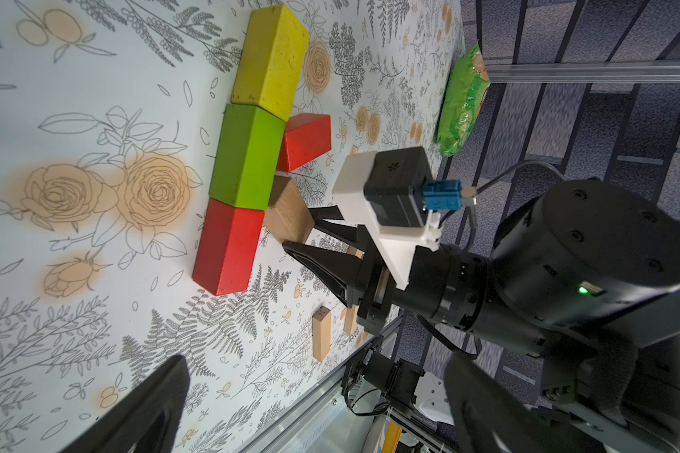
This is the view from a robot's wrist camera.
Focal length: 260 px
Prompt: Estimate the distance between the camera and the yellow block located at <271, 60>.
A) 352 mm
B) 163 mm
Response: B

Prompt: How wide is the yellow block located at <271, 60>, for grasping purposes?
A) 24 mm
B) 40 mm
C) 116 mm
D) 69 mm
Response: B

